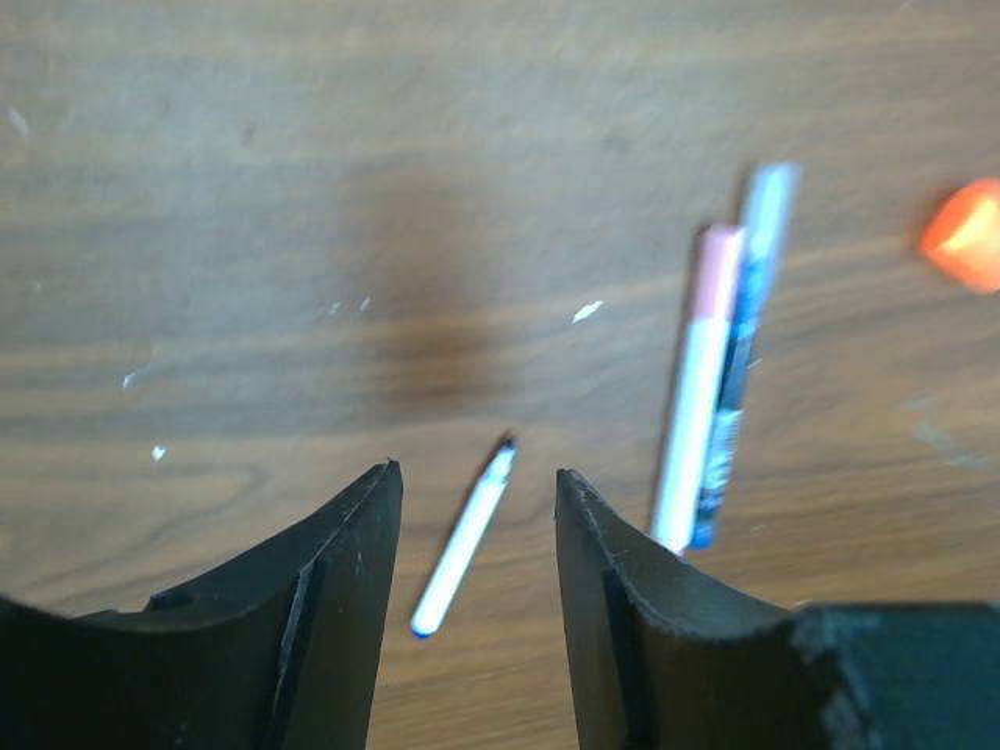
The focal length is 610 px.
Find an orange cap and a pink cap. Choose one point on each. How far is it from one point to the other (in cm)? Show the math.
Orange cap: pixel (960, 242), depth ≈ 20.3 cm
Pink cap: pixel (713, 296), depth ≈ 20.2 cm
Difference in the image plane ≈ 8.6 cm
Depth difference = 20.3 − 20.2 = 0.1 cm
Distance = √(difference in the image plane² + depth difference²) = √(8.6² + 0.1²) = 8.6 cm
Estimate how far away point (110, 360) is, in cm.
19.0
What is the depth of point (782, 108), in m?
0.193
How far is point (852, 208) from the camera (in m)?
0.207
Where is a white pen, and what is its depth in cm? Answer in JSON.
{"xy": [491, 485], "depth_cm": 21.6}
